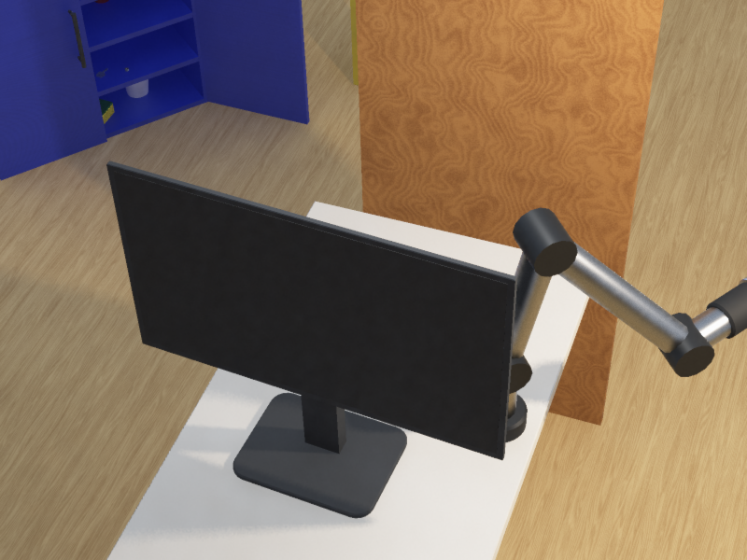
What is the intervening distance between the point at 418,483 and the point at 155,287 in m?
0.47

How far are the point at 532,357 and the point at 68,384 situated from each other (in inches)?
50.87

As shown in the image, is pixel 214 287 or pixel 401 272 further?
pixel 214 287

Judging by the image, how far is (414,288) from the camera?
5.752 ft

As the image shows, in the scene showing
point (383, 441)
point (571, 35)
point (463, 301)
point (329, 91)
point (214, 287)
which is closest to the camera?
point (463, 301)

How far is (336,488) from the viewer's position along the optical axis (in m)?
2.04

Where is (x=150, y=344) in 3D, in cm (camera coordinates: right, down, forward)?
(-32.2, 9.4, 207.1)

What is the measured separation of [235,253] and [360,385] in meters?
0.25

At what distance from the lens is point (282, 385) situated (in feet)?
6.58

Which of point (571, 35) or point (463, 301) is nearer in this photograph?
point (463, 301)

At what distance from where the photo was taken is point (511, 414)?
208.6 centimetres

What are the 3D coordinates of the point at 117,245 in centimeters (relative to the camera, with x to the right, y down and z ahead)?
(-61.4, -8.2, 343.1)

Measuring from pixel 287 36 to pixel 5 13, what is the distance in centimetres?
68.2

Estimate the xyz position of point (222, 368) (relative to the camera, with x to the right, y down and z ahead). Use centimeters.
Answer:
(-21.4, 12.5, 203.7)

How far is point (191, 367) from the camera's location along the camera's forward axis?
3.15m

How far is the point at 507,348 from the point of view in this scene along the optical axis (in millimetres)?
1758

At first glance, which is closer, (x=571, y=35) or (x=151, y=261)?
(x=151, y=261)

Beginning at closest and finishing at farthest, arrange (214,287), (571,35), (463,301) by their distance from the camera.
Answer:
(463,301) → (214,287) → (571,35)

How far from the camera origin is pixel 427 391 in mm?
1880

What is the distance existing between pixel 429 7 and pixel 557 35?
0.734ft

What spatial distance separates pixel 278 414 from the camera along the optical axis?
2.13m

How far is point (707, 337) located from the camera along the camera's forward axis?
79.57 inches

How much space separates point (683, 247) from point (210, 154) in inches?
47.59
